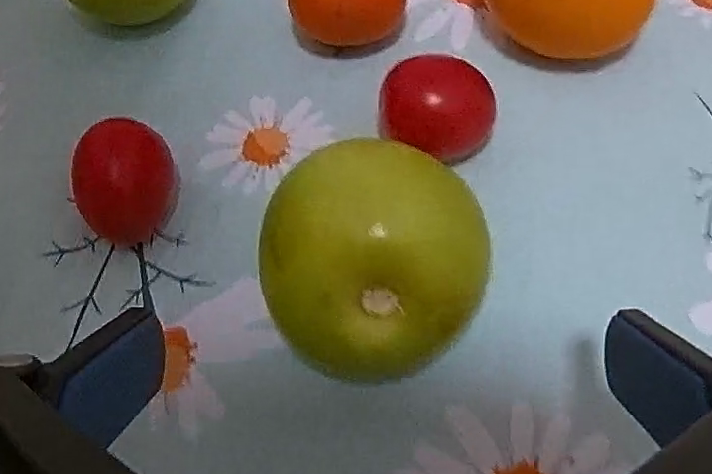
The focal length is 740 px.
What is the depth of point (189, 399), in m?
0.18
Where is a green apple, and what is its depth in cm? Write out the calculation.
Pixel: (371, 237)
Edges: (374, 138), (374, 380)
Apparent size = 380 − 138 = 242 px
Physical size ≈ 5.4 cm
Depth = focal length × physical size ÷ apparent size = 740 × 5.4 ÷ 242 = 16.5 cm
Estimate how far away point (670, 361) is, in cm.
10.9
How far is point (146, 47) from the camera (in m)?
0.26
